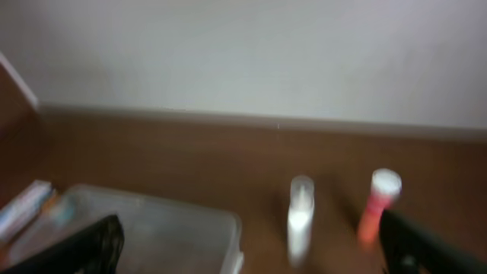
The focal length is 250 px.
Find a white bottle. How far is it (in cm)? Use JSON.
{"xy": [301, 205], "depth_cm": 32.8}
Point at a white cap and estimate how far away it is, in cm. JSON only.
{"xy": [386, 179], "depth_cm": 32.7}
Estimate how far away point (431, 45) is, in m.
0.481
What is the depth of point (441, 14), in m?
0.448
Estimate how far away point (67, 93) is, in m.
0.853
